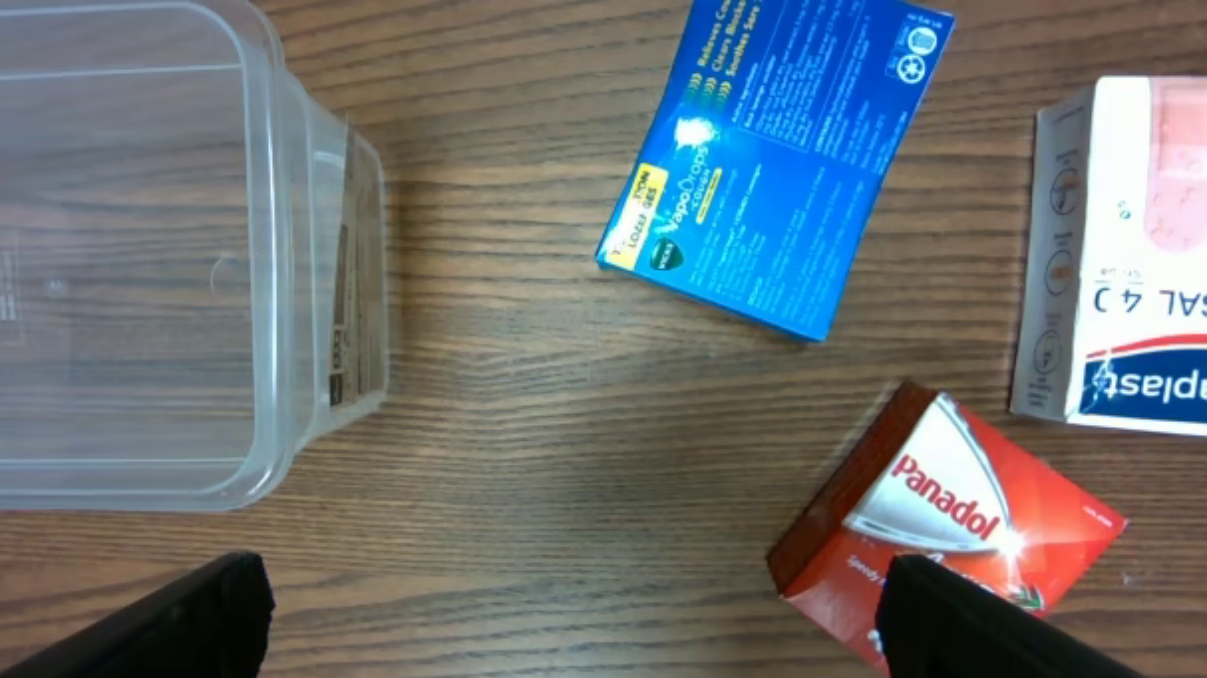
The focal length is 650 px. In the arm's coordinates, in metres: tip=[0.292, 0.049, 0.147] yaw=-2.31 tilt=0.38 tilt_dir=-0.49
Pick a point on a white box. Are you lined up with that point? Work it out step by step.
White box: at (1112, 356)
Spot straight below the gripper: (607, 420)
Offset right in the image ≈ 0.155 m
Offset up in the image ≈ 0.029 m
Image right, in the arm's axes = (cos(yaw), sin(yaw)) = (cos(-2.31), sin(-2.31)) = (-0.674, -0.739)
Image up, in the arm's axes = (-sin(yaw), cos(yaw)) = (0.739, -0.674)
Move = offset right · image right + offset up · image up = 0.155 · (-0.674, -0.739) + 0.029 · (0.739, -0.674) = (-0.083, -0.134) m
New position = tip + move = (0.292, 0.049) + (-0.083, -0.134) = (0.209, -0.085) m
Length of the move = √((-0.083)² + (-0.134)²) = 0.158 m
Lined up (within 0.02 m)? 0.158 ≥ 0.02, so no
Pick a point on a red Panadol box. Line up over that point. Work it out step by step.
Red Panadol box: at (939, 494)
Spot straight below the gripper: (607, 420)
Offset right in the image ≈ 0.110 m
Offset up in the image ≈ -0.016 m
Image right, in the arm's axes = (cos(yaw), sin(yaw)) = (cos(-2.31), sin(-2.31)) = (-0.674, -0.739)
Image up, in the arm's axes = (-sin(yaw), cos(yaw)) = (0.739, -0.674)
Move = offset right · image right + offset up · image up = 0.110 · (-0.674, -0.739) + (-0.016) · (0.739, -0.674) = (-0.086, -0.071) m
New position = tip + move = (0.292, 0.049) + (-0.086, -0.071) = (0.206, -0.022) m
Length of the move = √((-0.086)² + (-0.071)²) = 0.112 m
Lined up already (within 0.02 m)? 0.112 ≥ 0.02, so no
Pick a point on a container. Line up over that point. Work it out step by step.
Container: at (162, 348)
Spot straight below the gripper: (607, 420)
Offset right in the image ≈ -0.190 m
Offset up in the image ≈ 0.026 m
Image right, in the arm's axes = (cos(yaw), sin(yaw)) = (cos(-2.31), sin(-2.31)) = (-0.674, -0.739)
Image up, in the arm's axes = (-sin(yaw), cos(yaw)) = (0.739, -0.674)
Move = offset right · image right + offset up · image up = -0.190 · (-0.674, -0.739) + 0.026 · (0.739, -0.674) = (0.147, 0.123) m
New position = tip + move = (0.292, 0.049) + (0.147, 0.123) = (0.439, 0.172) m
Length of the move = √(0.147² + 0.123²) = 0.192 m
Lined up already (within 0.02 m)? 0.192 ≥ 0.02, so no
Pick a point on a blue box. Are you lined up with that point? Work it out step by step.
Blue box: at (802, 72)
Spot straight below the gripper: (607, 420)
Offset right in the image ≈ 0.064 m
Offset up in the image ≈ 0.120 m
Image right, in the arm's axes = (cos(yaw), sin(yaw)) = (cos(-2.31), sin(-2.31)) = (-0.674, -0.739)
Image up, in the arm's axes = (-sin(yaw), cos(yaw)) = (0.739, -0.674)
Move = offset right · image right + offset up · image up = 0.064 · (-0.674, -0.739) + 0.120 · (0.739, -0.674) = (0.046, -0.128) m
New position = tip + move = (0.292, 0.049) + (0.046, -0.128) = (0.338, -0.079) m
Length of the move = √(0.046² + (-0.128)²) = 0.136 m
Lined up (within 0.02 m)? 0.136 ≥ 0.02, so no
